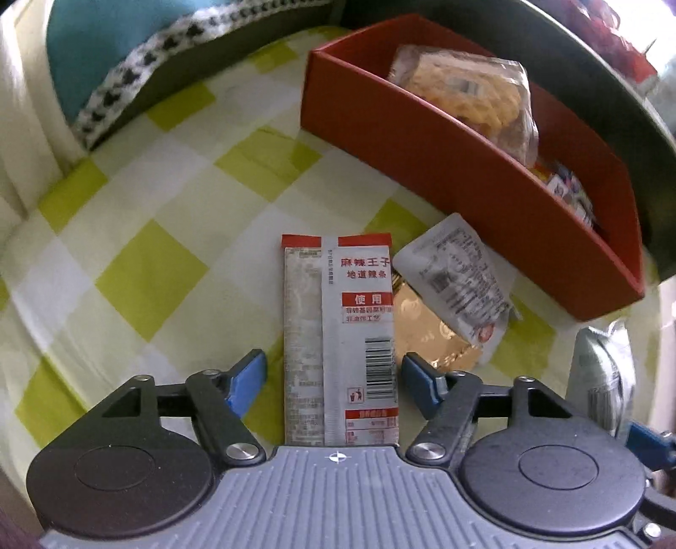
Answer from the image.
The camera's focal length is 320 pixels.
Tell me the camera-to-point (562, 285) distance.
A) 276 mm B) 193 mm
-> B
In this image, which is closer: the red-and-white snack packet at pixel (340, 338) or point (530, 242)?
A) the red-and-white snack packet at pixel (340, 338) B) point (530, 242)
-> A
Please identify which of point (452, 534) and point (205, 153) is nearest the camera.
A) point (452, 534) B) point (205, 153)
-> A
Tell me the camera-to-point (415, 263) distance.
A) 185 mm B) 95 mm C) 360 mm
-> A
